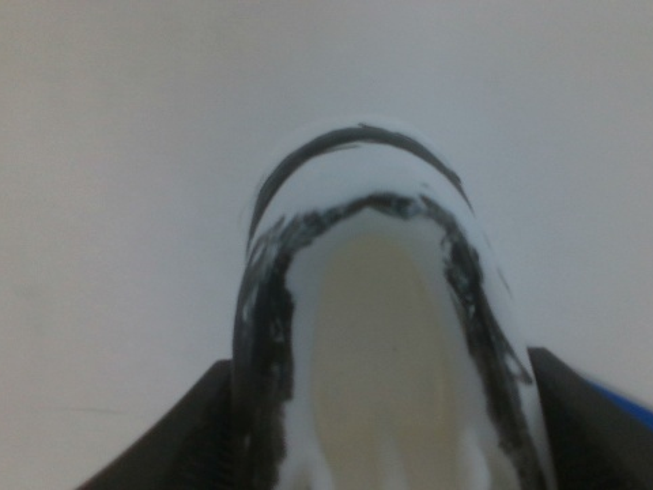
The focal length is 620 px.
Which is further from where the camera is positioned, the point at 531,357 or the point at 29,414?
the point at 29,414

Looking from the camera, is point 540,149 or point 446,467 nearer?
point 446,467

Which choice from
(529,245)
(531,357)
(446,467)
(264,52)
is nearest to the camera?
(446,467)

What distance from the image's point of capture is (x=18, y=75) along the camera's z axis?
18.8 centimetres

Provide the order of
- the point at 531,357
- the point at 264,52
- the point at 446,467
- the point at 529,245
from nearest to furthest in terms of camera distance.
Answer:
the point at 446,467 < the point at 531,357 < the point at 264,52 < the point at 529,245

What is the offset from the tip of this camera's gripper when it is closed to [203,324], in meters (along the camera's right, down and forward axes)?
(-0.052, -0.005, 0.086)

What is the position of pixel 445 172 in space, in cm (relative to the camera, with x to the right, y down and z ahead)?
(4.2, -2.5, 21.3)

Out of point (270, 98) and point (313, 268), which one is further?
point (270, 98)

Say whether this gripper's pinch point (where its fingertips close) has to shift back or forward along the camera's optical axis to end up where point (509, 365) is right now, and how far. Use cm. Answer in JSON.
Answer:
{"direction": "forward", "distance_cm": 9.2}

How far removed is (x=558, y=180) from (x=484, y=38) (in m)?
0.057

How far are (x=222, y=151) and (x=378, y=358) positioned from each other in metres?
0.119

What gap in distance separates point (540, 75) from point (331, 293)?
0.149m

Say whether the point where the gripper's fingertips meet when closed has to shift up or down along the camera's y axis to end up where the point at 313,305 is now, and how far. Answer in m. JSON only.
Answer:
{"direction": "up", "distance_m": 0.021}

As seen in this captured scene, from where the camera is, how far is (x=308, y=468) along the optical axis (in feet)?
0.309

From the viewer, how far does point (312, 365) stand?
0.101m

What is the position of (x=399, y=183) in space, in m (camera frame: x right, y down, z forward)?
(0.024, -0.021, 0.206)

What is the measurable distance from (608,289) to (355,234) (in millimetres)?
163

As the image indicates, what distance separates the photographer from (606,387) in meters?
0.232

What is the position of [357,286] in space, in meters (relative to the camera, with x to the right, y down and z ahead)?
(0.005, 0.007, 0.102)

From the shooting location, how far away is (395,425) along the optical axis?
95mm

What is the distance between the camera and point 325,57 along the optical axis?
20.1 centimetres

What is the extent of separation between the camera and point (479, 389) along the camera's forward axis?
0.320 ft

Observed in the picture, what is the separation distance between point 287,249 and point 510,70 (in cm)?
14.1

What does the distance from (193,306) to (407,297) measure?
0.119 meters

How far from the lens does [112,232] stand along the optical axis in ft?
0.648

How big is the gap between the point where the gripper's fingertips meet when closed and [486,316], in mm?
107

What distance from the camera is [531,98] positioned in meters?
0.213
